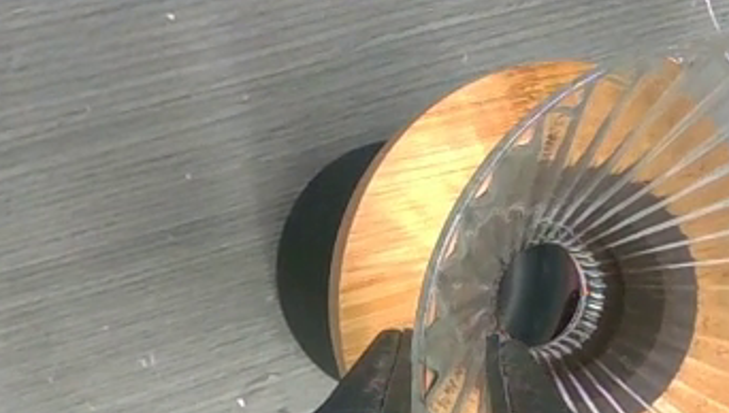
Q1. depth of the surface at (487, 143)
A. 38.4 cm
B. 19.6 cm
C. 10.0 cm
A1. B.

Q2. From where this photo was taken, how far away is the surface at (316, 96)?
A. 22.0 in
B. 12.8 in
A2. B.

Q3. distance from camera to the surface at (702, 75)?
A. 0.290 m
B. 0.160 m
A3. B.

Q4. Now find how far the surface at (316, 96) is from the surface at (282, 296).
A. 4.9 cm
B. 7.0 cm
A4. B.

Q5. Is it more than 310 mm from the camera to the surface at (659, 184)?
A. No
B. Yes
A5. A.

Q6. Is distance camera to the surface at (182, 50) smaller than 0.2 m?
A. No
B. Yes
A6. A.

